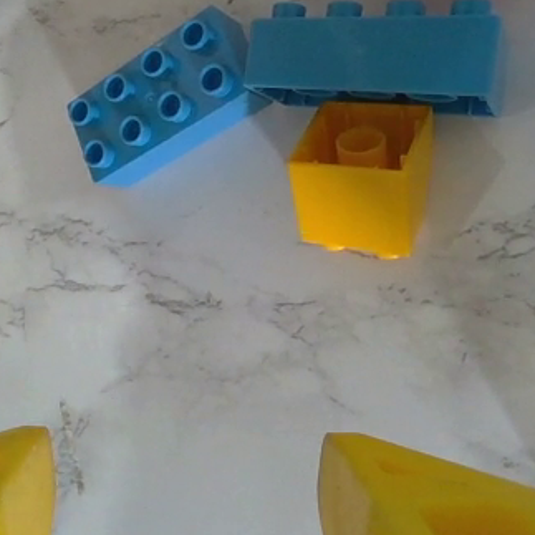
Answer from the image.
If the gripper sweeps from the far right of the camera view to the far left, does it pass the yellow block at pixel (358, 166) after or before passing its current position?
Before

Pulling a blind down over this picture from the top, which disappears first: the yellow block at pixel (358, 166) or the long blue brick at pixel (343, 57)?
The long blue brick

